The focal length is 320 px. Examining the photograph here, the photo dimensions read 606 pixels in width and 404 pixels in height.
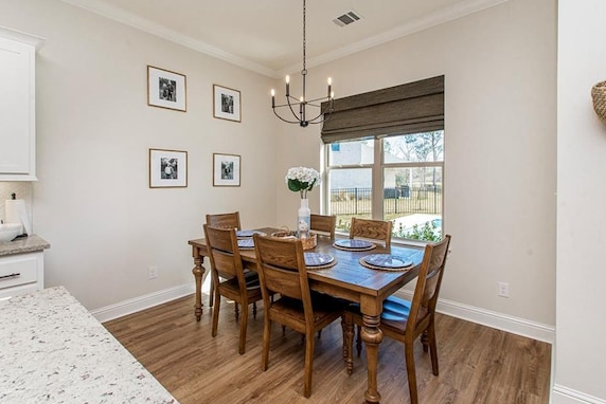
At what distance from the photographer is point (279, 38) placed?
343cm

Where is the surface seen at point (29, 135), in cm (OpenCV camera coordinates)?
(-196, -48, 224)

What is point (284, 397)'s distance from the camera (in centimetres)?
194

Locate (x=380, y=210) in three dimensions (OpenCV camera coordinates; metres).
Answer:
(0.87, 0.10, 3.58)

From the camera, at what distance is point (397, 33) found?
10.6ft

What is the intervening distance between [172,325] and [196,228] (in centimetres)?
112

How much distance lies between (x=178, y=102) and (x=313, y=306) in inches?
101

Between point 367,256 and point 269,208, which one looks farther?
point 269,208

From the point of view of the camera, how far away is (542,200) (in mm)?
2537

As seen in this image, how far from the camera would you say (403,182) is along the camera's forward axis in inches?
135

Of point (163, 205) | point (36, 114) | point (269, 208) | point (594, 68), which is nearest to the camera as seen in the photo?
point (594, 68)

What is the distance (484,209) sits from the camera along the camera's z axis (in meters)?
2.83

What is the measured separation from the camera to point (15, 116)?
7.14ft

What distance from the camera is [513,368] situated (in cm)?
222

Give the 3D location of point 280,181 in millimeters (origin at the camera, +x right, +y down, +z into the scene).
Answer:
(-329, -300, 4529)

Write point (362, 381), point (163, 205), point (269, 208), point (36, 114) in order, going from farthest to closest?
point (269, 208) → point (163, 205) → point (36, 114) → point (362, 381)

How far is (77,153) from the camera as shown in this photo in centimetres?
273

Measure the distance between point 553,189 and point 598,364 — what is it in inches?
49.9

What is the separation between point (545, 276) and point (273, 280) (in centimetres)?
218

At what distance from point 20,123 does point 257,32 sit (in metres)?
2.24

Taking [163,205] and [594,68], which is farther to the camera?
[163,205]

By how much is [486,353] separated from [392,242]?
1.31 meters
